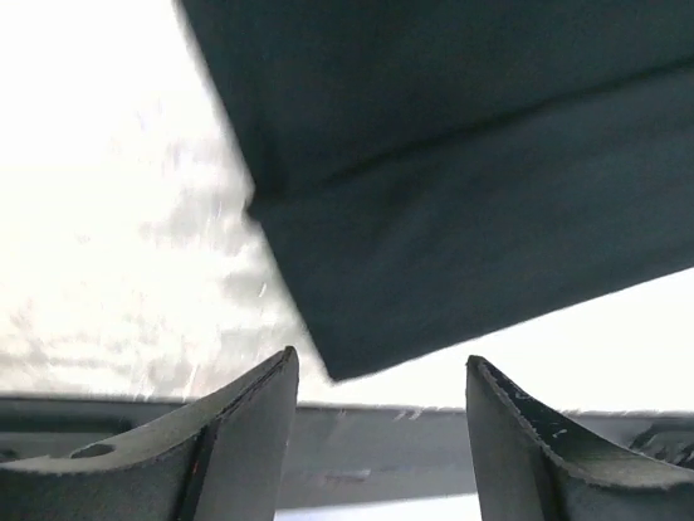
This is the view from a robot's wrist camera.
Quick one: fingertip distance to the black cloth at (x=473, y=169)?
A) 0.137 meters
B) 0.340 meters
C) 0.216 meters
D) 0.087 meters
D
